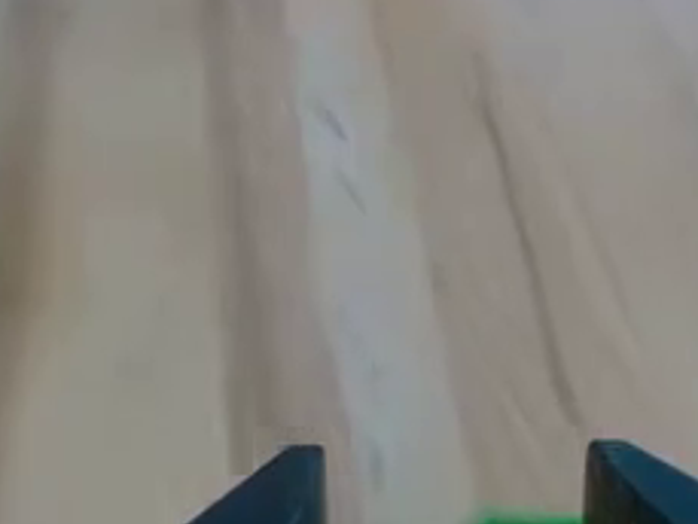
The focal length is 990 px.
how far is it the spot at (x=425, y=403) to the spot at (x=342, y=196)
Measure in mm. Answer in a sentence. They're about 59 mm apart.
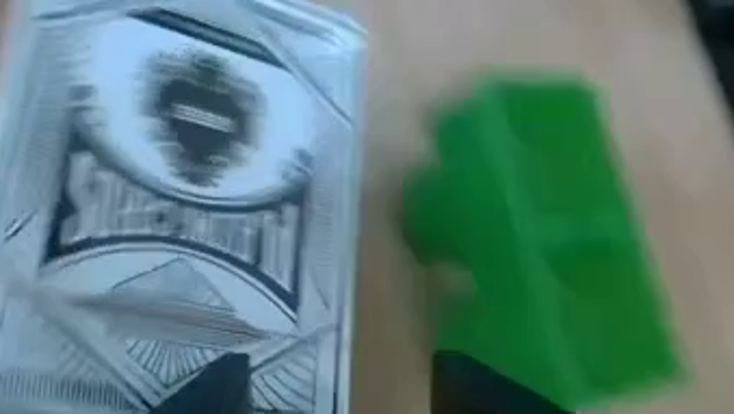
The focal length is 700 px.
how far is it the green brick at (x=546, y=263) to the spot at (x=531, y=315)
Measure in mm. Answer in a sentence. They're about 11 mm apart.
